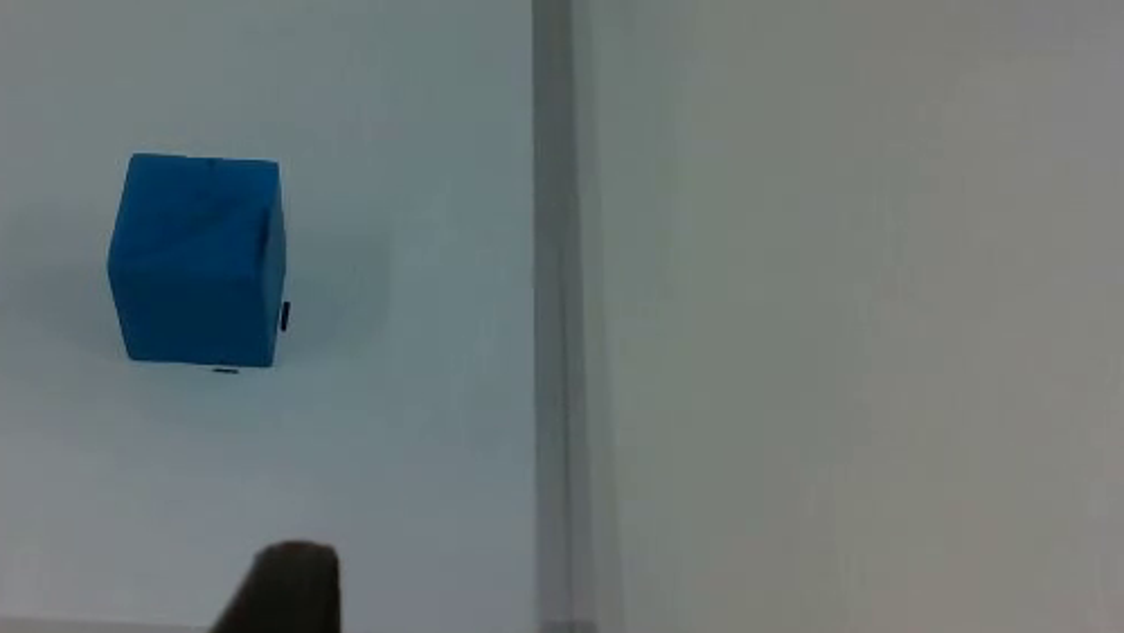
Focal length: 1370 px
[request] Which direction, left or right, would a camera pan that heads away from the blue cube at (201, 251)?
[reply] Right.
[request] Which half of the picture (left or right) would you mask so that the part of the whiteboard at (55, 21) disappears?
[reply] Left.
